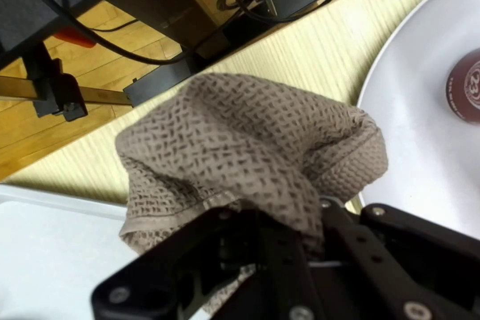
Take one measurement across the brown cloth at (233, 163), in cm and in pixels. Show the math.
Actual size ≈ 12.8 cm
Edge pixels: (122, 163), (387, 164)
Apparent size = sqrt((387 - 122)^2 + (164 - 163)^2) = 265 px
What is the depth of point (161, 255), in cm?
9.8
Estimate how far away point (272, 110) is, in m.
0.140
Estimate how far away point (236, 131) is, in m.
0.129
